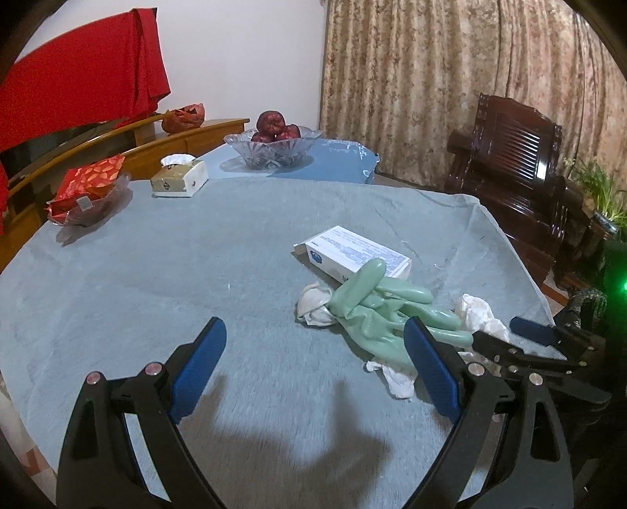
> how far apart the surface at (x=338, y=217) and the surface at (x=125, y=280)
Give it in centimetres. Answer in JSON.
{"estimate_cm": 32.9}
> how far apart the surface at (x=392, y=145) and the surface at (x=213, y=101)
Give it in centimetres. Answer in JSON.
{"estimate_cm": 156.2}
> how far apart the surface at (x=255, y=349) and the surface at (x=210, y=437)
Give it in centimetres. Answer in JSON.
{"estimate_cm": 8.8}
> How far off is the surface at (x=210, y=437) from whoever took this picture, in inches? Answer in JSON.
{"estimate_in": 5.0}
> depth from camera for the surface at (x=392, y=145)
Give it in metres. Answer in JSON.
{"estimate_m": 1.967}
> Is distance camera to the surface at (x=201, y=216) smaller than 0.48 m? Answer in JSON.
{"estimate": true}
